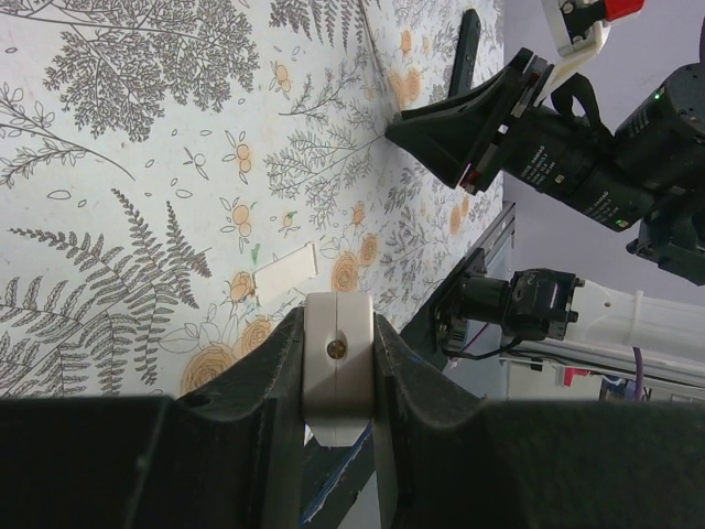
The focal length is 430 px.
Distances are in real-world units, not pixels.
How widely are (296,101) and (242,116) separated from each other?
5.0 cm

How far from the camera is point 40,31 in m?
0.163

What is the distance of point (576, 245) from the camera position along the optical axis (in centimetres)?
78.3

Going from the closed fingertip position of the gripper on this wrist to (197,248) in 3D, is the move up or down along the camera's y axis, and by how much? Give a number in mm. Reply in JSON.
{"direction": "up", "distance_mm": 29}

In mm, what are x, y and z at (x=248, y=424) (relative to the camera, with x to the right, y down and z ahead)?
(-12, 20, 56)

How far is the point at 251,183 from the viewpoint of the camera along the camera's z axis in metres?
0.263

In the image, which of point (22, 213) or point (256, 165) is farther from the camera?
point (256, 165)

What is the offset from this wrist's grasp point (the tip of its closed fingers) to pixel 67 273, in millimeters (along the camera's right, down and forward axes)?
(-116, -16, 33)

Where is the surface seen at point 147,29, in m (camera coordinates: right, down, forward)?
(-0.091, -0.110, 0.197)

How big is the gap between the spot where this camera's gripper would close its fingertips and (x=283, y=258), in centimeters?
15.2

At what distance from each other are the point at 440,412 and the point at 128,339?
186 mm

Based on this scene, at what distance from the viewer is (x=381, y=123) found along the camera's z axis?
380 mm

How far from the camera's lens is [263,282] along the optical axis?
28.1 cm

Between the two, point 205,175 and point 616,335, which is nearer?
point 205,175

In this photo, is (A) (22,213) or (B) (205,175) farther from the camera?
(B) (205,175)

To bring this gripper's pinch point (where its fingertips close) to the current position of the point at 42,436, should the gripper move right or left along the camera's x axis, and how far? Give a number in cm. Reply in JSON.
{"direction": "left", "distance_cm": 2.1}

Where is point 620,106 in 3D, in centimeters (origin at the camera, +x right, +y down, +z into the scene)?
(41.8, -24.5, 64.5)

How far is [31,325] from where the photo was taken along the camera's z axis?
17.3 centimetres

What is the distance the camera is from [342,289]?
36.2 cm

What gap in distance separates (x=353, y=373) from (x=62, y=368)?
0.475 feet

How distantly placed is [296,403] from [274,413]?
3.3 cm

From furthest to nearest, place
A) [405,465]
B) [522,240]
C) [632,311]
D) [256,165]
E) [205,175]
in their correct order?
1. [522,240]
2. [632,311]
3. [256,165]
4. [205,175]
5. [405,465]

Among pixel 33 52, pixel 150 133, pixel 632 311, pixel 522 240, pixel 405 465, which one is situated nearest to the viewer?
pixel 405 465

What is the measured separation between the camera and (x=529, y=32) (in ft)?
2.174

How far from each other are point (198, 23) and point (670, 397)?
2.697 feet

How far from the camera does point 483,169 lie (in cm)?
34.2

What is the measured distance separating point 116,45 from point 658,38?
705 millimetres
